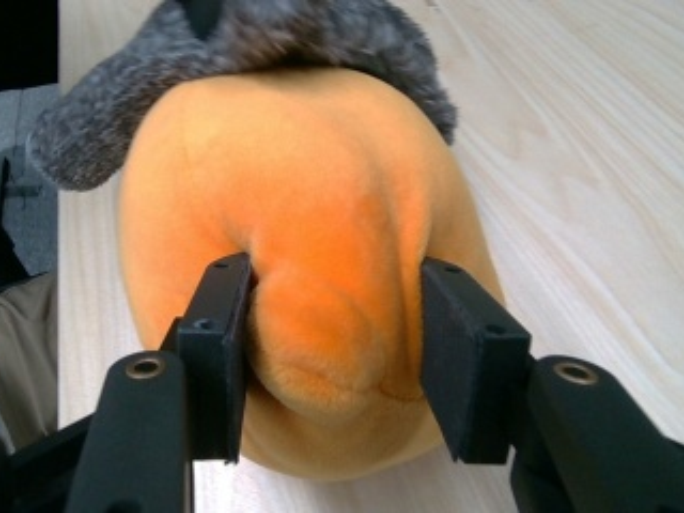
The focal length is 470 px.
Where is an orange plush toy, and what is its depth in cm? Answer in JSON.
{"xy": [291, 165], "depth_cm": 9.3}
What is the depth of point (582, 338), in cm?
17.8
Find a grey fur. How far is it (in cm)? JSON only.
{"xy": [358, 35], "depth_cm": 14.2}
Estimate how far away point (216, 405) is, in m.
0.072
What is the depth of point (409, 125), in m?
0.112
